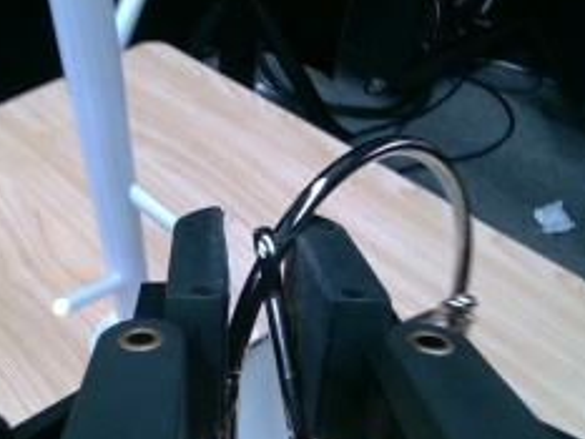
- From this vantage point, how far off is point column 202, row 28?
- 1.43 m
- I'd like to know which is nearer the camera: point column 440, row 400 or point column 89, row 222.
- point column 440, row 400
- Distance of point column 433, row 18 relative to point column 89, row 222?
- 1.42 m
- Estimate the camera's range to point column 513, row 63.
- 1.83 m
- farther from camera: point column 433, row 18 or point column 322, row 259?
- point column 433, row 18
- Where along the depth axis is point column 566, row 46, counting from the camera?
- 1.52 m
